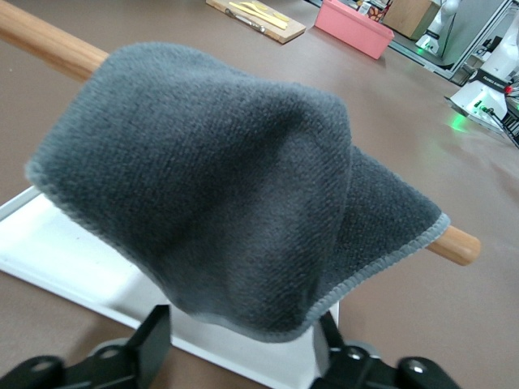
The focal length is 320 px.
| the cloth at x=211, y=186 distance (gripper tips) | 8.7 cm. |
